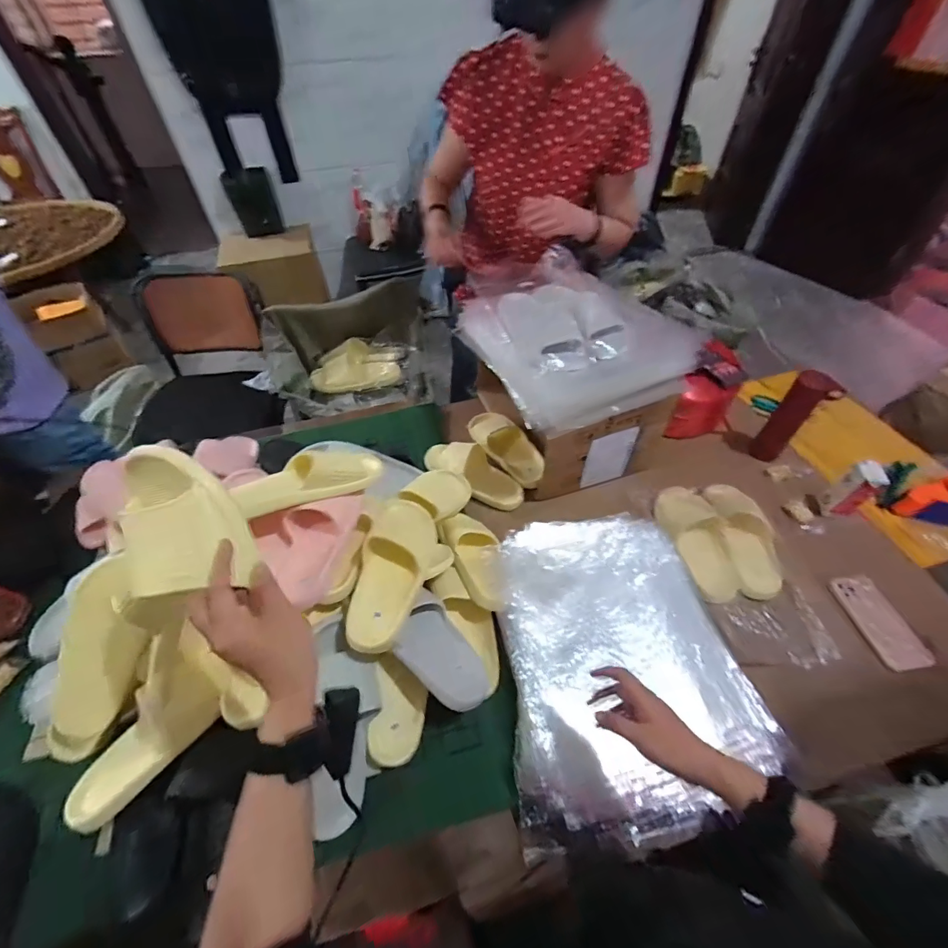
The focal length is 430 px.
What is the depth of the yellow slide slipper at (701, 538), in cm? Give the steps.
Edges: (664, 489), (733, 600)
Actual span across the line of sight ≈ 26.0 cm
Span in pixels = sqrt((733 - 664)^2 + (600 - 489)^2) = 131 px
Depth = focal length * actual span / span in pixels = 430 * 26.0 / 131 = 85.3 cm
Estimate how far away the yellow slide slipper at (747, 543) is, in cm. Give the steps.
Edges: (724, 484), (770, 599)
Actual span across the line of sight ≈ 24.8 cm
Span in pixels = sqrt((770 - 724)^2 + (599 - 484)^2) = 124 px
Depth = focal length * actual span / span in pixels = 430 * 24.8 / 124 = 86.0 cm
